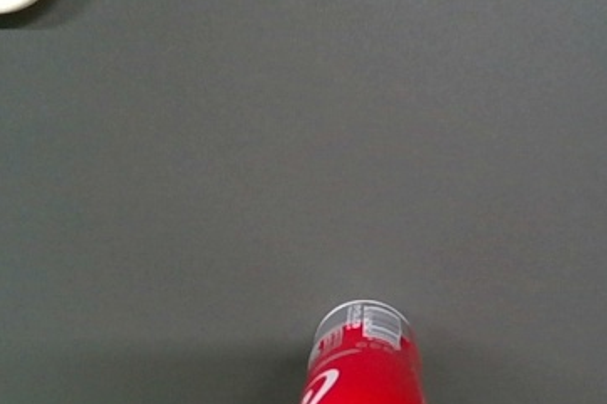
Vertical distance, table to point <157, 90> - 0.0 centimeters
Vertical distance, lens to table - 31.1 centimeters
